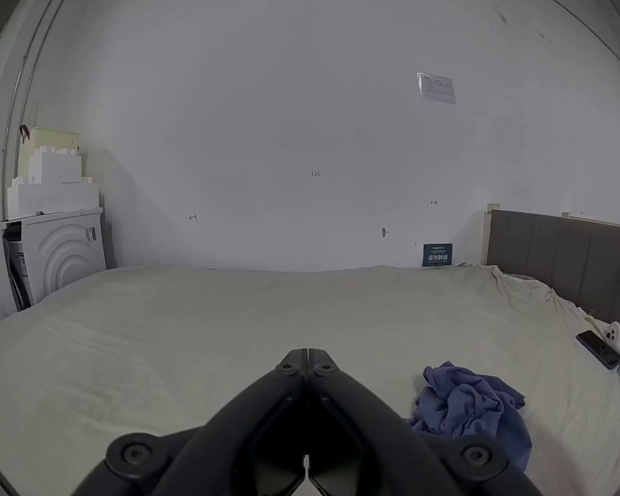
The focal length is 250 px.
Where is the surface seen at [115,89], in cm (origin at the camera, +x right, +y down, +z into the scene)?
(-127.9, -103.5, 106.4)

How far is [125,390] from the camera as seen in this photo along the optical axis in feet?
1.07

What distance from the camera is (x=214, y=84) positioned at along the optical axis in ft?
3.50

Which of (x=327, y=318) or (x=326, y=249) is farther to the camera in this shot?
(x=326, y=249)

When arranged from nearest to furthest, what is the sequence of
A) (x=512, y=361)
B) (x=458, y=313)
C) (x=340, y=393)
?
(x=340, y=393), (x=512, y=361), (x=458, y=313)

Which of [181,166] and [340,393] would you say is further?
[181,166]

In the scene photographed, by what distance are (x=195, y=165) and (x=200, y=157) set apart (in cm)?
5.0

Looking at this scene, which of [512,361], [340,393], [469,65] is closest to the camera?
[340,393]

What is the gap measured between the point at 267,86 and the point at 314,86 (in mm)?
237

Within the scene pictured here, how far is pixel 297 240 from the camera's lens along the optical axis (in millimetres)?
1212

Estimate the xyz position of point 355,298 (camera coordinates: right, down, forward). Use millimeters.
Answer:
(151, 170, 811)

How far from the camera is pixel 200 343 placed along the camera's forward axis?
0.52m

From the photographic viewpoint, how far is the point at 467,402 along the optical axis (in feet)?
0.78

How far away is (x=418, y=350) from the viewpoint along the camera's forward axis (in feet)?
1.63

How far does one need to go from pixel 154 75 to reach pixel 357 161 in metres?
1.31

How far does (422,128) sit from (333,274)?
0.87 metres

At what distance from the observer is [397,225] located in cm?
118.7

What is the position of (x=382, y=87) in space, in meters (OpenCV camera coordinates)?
(0.372, -0.811, 1.056)

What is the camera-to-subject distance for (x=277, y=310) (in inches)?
28.31

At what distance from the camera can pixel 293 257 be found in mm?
1227

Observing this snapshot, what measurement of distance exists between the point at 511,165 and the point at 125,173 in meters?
2.29

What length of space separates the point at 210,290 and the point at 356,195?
30.91 inches
